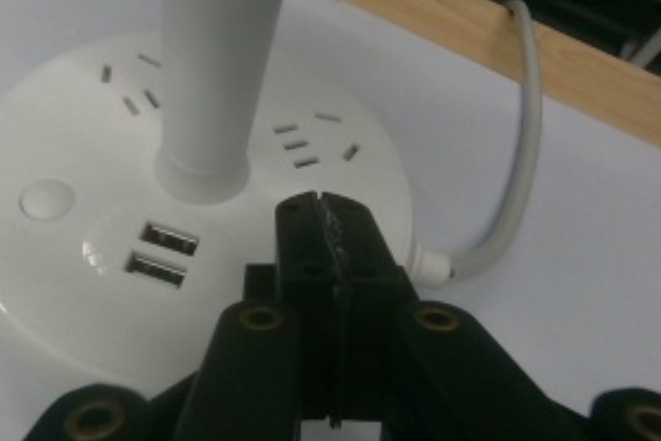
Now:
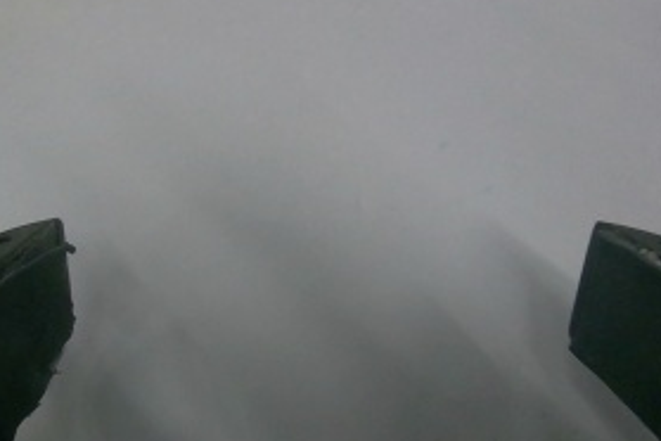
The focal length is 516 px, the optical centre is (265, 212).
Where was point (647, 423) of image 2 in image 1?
on the gripper
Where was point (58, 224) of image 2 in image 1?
on the gripper
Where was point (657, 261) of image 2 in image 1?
on the gripper
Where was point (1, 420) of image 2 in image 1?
on the gripper
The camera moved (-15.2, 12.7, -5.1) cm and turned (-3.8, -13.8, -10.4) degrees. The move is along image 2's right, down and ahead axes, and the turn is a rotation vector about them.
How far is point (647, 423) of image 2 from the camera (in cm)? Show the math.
In image 1: it moves with the camera, so can't triangulate
Depth by eye ≈ 7.5 cm
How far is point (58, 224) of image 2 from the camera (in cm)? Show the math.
In image 1: it moves with the camera, so can't triangulate
Depth by eye ≈ 8.6 cm
